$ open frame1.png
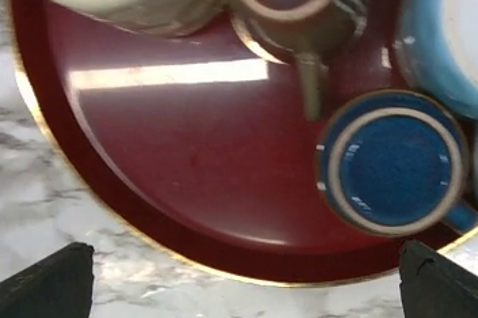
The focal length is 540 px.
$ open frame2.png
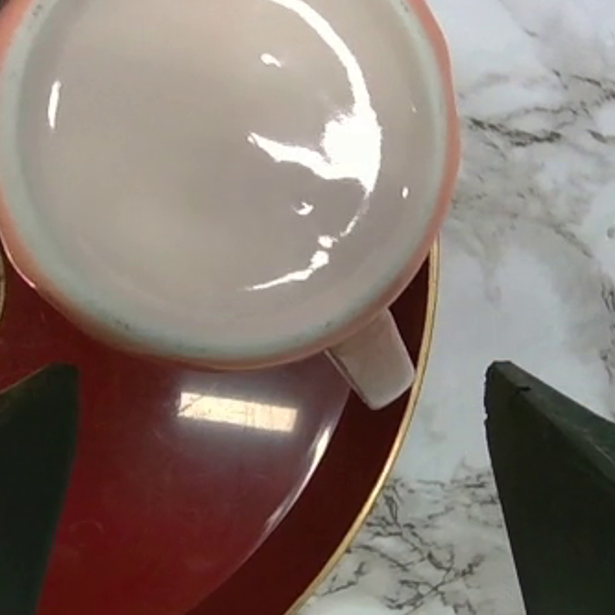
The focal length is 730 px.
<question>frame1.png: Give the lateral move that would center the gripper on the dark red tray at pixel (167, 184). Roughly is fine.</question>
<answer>Seen from the wrist camera, the dark red tray at pixel (167, 184) is offset from the fingertips by 49 mm to the left.</answer>
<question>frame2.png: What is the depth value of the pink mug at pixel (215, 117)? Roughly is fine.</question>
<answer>The camera depth at the pink mug at pixel (215, 117) is 111 mm.</answer>
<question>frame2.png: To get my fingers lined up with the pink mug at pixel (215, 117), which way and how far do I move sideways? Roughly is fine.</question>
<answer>Taken left-right from the claw, the pink mug at pixel (215, 117) is located 8 mm to the left.</answer>
